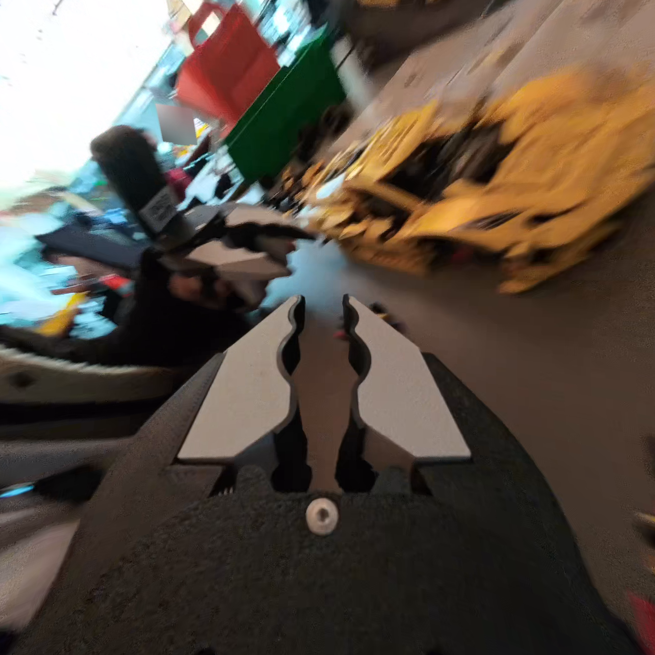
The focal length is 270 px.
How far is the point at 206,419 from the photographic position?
0.236 ft

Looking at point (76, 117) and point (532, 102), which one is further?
point (76, 117)

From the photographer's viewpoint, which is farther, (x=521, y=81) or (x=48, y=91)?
(x=48, y=91)

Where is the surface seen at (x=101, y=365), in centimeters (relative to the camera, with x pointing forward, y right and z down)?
(35.2, -28.9, 4.8)

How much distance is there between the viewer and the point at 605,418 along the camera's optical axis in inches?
4.50

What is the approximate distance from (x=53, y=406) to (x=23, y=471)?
0.191 feet

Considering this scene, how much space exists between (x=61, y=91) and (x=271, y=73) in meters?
5.800

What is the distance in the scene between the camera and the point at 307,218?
28.2 cm

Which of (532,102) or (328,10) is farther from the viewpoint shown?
(328,10)

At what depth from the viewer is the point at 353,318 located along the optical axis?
0.119 metres

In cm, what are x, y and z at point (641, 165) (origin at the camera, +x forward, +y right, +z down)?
(12.5, 14.3, -7.4)

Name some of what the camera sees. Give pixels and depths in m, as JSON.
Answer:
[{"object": "car", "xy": [478, 198], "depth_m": 0.156}]

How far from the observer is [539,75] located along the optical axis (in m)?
0.207

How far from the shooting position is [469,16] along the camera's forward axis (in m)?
0.371

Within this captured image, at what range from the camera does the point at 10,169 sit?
14.397 feet

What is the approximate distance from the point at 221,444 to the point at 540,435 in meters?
0.136

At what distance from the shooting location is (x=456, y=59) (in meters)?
0.330

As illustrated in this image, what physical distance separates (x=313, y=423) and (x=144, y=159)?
25.9 cm
